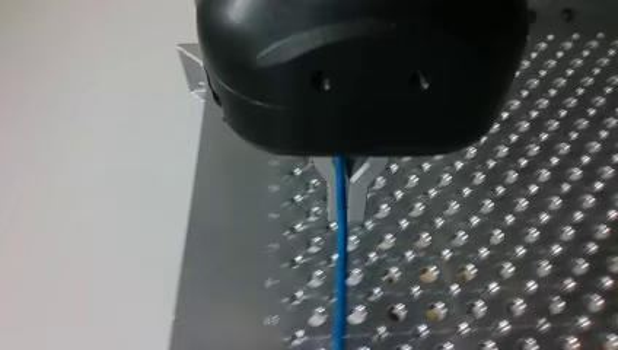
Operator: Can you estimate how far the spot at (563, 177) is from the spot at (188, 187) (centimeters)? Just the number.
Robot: 22.9
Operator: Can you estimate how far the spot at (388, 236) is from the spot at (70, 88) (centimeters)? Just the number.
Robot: 26.5
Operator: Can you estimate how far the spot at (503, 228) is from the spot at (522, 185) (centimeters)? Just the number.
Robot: 3.4
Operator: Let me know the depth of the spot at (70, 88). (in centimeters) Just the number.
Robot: 33.8
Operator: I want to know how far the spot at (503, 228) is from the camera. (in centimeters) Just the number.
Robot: 25.0
